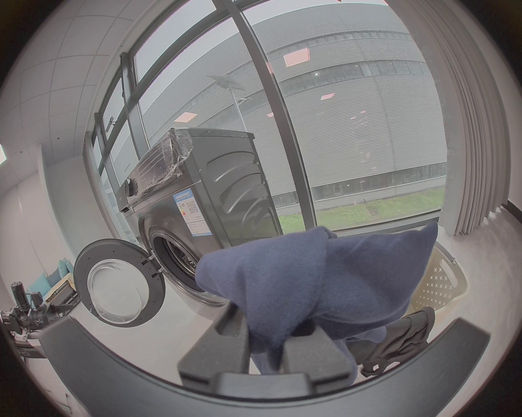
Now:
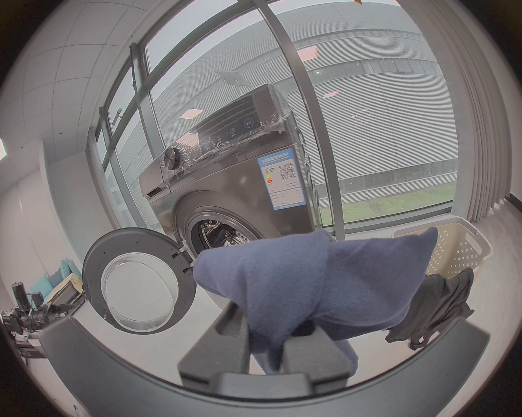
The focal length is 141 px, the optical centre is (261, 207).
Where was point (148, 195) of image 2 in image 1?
[122, 211]
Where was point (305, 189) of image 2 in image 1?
[211, 222]
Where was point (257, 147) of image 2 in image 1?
[173, 185]
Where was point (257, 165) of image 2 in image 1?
[176, 199]
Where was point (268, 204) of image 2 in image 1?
[190, 230]
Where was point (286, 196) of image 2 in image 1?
[199, 226]
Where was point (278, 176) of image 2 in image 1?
[190, 209]
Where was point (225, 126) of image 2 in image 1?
[153, 166]
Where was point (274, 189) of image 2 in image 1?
[190, 219]
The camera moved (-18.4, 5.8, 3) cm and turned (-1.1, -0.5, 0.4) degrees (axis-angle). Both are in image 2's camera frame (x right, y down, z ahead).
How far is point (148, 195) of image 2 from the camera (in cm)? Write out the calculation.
Match in image 1: (122, 211)
Lens distortion: too large to triangulate
Estimated depth ≈ 45.2 cm
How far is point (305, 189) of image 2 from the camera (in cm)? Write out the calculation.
Match in image 1: (211, 222)
Lens distortion: small
Without the rotation = (211, 222) rotated by (1.1, 0.5, -0.4) degrees = (213, 220)
Disparity in x = 213 - 305 = -92 px
Pixels from centre = 213 - 261 = -48 px
Depth = (focal length * move right - pixels from centre * move ahead) / disparity = (141 * (-18.4) - (-48) * 3) / (-92) = (-2594.4 - (-144)) / (-92) = -2450.4 / (-92) = 26.6 cm
